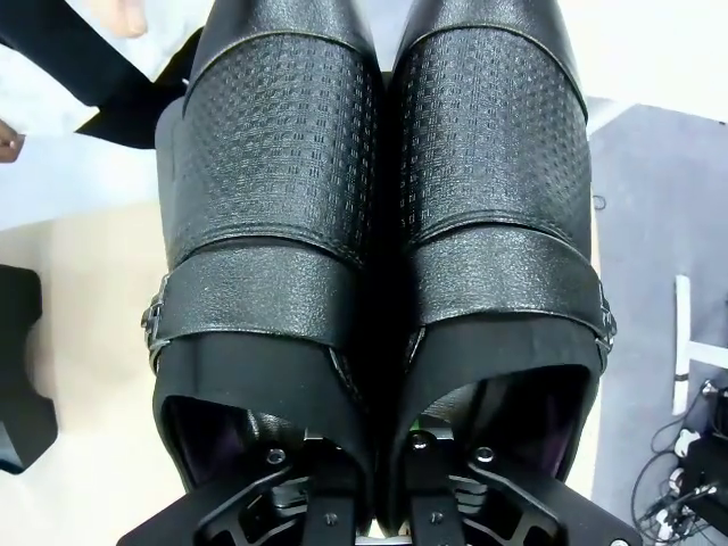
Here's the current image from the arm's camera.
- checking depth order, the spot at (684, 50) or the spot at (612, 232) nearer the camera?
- The spot at (684, 50)
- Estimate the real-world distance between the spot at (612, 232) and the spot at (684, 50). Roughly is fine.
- 84 centimeters
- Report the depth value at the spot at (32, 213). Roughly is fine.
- 31 centimeters
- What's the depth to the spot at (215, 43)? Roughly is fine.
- 12 centimeters
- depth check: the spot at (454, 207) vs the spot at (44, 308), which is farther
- The spot at (44, 308)
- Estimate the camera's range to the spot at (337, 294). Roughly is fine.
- 11 centimeters
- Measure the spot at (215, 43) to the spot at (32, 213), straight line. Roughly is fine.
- 34 centimeters
